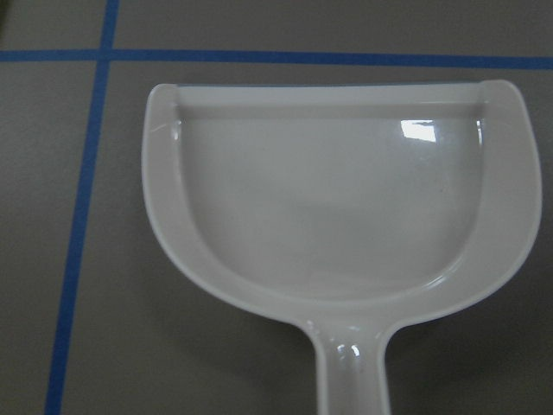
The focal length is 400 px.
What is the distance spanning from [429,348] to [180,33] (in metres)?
0.29

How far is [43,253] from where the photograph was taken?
11.16 inches

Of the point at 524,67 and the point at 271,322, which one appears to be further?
the point at 524,67

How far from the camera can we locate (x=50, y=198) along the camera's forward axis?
0.957 ft

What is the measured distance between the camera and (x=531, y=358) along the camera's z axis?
244 millimetres

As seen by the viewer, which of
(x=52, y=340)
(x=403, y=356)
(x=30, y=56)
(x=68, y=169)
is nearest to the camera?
(x=403, y=356)

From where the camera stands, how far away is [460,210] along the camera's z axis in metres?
0.26

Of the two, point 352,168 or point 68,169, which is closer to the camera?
point 352,168

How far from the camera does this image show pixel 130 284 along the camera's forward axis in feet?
0.90

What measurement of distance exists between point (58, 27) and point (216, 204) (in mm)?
207

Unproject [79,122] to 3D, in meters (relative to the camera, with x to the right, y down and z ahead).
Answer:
(-0.150, -0.066, 0.304)

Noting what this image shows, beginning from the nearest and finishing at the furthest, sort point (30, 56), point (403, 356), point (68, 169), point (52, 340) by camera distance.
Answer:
point (403, 356), point (52, 340), point (68, 169), point (30, 56)

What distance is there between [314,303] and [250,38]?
20.4 cm

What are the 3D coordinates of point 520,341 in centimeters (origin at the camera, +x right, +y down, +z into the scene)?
(15.0, 8.1, 24.7)

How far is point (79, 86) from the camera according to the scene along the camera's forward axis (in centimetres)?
31.1

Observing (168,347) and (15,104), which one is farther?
(15,104)

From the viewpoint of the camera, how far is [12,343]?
27.4 centimetres

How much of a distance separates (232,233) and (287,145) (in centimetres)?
7.1

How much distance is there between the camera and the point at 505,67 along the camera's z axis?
0.28m

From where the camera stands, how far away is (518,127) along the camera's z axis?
0.26 metres

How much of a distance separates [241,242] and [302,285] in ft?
0.16

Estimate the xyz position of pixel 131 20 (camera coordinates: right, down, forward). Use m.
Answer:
(-0.116, -0.151, 0.319)
